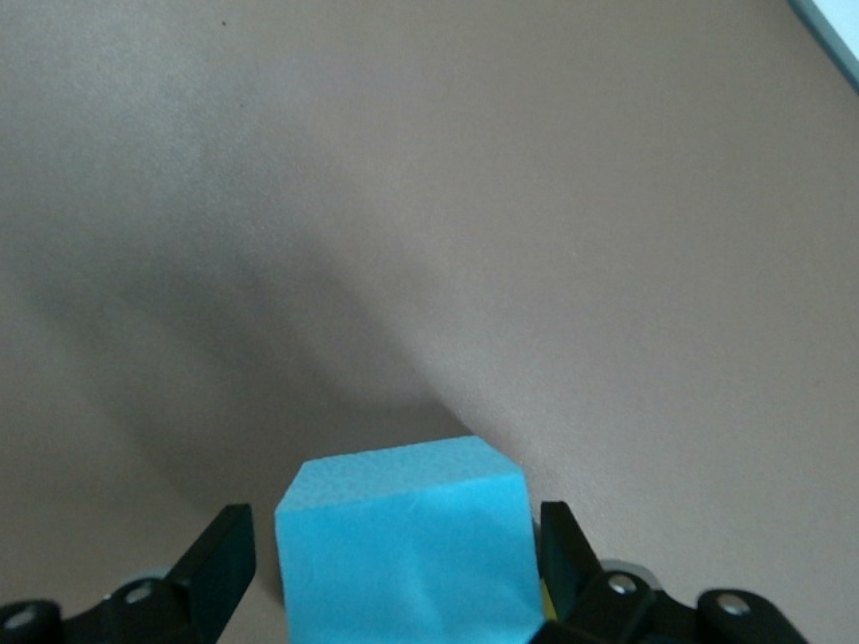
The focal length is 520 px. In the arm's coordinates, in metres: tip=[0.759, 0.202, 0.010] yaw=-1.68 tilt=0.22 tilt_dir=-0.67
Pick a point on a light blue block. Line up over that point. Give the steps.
Light blue block: at (407, 542)
Going straight down, the gripper lands at: (398, 513)
Offset right in the picture ≈ -0.001 m
Offset up in the picture ≈ 0.007 m, ignoring height (the point only appears below the landing spot because of the viewpoint)
Picture right, in the arm's axes = (cos(yaw), sin(yaw)) = (cos(-1.68), sin(-1.68)) = (-0.109, -0.994)
Picture up, in the arm's axes = (-sin(yaw), cos(yaw)) = (0.994, -0.109)
Move = offset right * picture right + offset up * picture up = -0.001 * (-0.109, -0.994) + 0.007 * (0.994, -0.109) = (0.007, 0.000) m
Target = tip + move = (0.759, 0.202) + (0.007, 0.000) = (0.766, 0.202) m
Length of the move = sqrt(0.007^2 + 0.000^2) = 0.007 m
Lined up before moving (within 0.02 m)? 0.007 < 0.02, so yes
